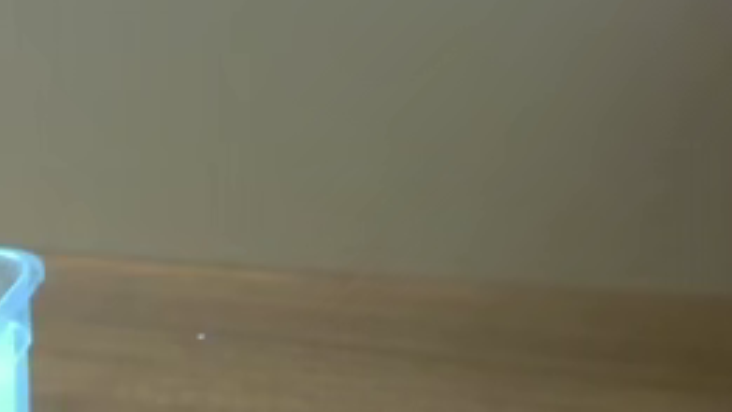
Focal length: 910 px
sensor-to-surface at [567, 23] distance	58.7 cm
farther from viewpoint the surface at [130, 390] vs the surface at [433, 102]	the surface at [433, 102]
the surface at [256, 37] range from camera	57.9 cm
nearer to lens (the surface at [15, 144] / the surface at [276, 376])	the surface at [276, 376]
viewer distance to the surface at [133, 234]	62.2 cm
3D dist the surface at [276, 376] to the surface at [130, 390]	8.0 cm
